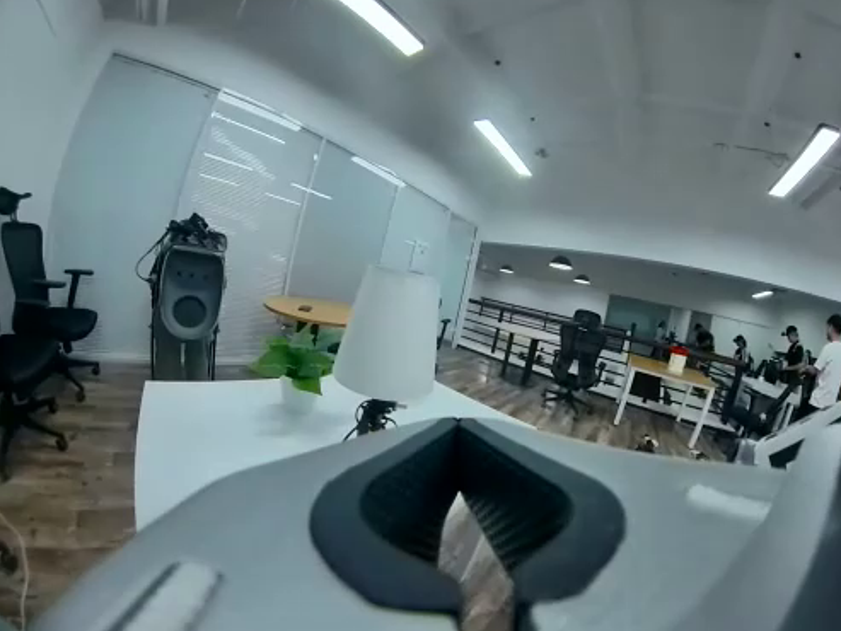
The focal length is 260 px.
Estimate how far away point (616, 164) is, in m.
3.095
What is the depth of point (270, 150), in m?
1.829
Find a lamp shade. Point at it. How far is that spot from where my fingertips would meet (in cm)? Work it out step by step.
Where the fingertips would meet: pixel (470, 408), depth ≈ 11.0 cm
Lamp shade: pixel (388, 347), depth ≈ 32.3 cm
Forward = object depth - fingertip depth = 32.3 - 11.0 = 21.3 cm
Right of the fingertips ≈ -9.1 cm
Down from the fingertips ≈ 2.0 cm
Straight-line distance = √(forward² + right² + down²) = √(21.3² + (-9.1)² + 2.0²) = 23.2 cm
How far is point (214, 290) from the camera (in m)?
0.976
